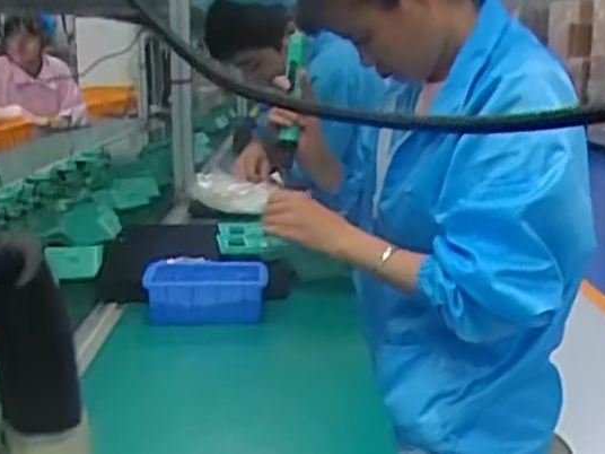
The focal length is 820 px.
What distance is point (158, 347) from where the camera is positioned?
88.8cm

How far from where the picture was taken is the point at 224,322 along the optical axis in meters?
0.952

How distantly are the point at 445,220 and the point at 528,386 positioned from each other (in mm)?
250

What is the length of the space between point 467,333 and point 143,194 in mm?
897

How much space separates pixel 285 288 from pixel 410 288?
18.1cm

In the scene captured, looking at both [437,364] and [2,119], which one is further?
[2,119]

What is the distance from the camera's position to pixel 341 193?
1291 mm

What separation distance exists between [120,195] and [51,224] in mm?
301

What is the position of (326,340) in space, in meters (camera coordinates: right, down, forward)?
(0.030, 0.142, 1.029)

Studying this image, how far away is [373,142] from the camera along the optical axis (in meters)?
1.261

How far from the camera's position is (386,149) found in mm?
1211

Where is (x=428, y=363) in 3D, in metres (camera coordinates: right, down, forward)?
(0.166, 0.180, 1.089)

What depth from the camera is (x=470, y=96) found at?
1.035m

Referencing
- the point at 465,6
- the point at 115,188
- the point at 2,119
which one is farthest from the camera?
the point at 2,119

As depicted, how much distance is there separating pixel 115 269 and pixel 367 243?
1.130 feet

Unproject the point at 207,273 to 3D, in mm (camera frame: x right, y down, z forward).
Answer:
(-117, 57, 1003)

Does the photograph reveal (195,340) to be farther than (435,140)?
No

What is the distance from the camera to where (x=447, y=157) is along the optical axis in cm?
106.0

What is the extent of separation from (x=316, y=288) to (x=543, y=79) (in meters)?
0.405

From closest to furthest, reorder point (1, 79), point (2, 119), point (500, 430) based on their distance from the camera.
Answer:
1. point (500, 430)
2. point (1, 79)
3. point (2, 119)

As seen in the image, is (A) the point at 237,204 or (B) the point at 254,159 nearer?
(A) the point at 237,204

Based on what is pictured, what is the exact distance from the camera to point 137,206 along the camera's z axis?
5.196 feet

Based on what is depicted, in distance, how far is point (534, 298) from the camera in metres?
0.982
